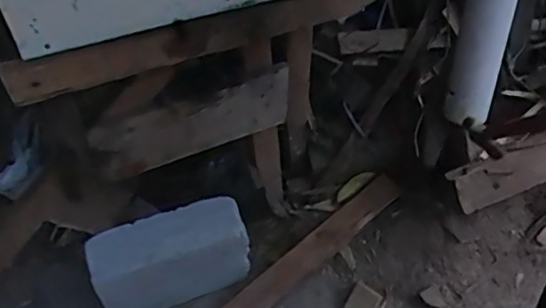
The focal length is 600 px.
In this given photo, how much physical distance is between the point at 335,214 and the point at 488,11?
51.2cm

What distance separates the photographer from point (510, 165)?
1112 millimetres

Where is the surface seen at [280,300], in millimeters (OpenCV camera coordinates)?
(15, 293, 1211)

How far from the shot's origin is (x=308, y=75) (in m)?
1.162

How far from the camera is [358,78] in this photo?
48.60 inches

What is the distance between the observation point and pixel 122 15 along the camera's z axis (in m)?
0.804

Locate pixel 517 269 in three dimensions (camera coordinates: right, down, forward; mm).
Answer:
(497, 235, 1209)

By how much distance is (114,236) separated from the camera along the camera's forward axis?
3.681 ft

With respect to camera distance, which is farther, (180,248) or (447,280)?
(447,280)

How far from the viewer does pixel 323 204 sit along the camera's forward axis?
1283mm

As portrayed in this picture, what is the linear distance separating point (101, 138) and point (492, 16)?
68.5 cm

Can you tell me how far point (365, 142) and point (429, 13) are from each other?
300 millimetres

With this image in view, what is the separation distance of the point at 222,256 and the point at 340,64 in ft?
1.465

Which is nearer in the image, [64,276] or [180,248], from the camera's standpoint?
[180,248]

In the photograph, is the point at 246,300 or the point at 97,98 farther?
the point at 246,300

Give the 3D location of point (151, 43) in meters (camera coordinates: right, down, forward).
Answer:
(-0.166, -0.152, 0.825)

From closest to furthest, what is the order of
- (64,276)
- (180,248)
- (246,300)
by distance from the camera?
1. (180,248)
2. (246,300)
3. (64,276)

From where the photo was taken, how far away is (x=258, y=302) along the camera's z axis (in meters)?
1.196

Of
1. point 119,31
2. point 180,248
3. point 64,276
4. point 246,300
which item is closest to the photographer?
point 119,31

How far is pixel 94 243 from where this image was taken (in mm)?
1119

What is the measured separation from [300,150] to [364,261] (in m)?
0.269

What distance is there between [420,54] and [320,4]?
41.9 cm

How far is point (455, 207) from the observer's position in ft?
4.108
